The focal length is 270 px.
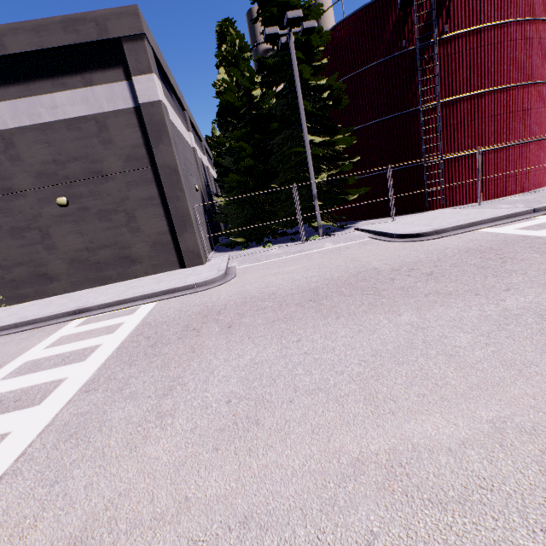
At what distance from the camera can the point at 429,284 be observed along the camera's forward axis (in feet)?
20.8

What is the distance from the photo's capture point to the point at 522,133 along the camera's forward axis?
16.1m

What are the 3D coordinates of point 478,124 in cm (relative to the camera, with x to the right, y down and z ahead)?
(1180, -851, 1570)

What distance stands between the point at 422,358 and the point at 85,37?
16.1 metres

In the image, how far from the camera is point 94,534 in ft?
7.97

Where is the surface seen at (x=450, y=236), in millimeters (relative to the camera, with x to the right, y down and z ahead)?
(6707, -1374, 10344)

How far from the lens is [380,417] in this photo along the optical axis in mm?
3029

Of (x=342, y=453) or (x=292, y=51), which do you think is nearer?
(x=342, y=453)

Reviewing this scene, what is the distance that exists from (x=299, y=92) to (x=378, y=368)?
45.9 feet

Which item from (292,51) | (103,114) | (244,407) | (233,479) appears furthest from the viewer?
(292,51)

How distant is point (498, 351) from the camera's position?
3.68 metres

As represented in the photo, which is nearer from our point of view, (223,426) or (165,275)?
(223,426)

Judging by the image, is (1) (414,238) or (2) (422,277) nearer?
(2) (422,277)

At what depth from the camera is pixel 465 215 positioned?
12.5 metres

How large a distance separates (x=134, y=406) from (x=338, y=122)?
20413 mm

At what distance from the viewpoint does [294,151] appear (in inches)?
603

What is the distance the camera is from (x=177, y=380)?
15.0ft

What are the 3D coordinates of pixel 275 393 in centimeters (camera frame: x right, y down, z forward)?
(3, 166, 375)

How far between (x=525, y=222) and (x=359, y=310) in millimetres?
9203

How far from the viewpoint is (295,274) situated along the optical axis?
9523 millimetres

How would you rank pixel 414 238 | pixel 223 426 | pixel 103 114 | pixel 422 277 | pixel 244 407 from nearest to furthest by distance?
pixel 223 426
pixel 244 407
pixel 422 277
pixel 414 238
pixel 103 114

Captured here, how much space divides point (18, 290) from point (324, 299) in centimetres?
1496

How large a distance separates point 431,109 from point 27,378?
69.3 ft
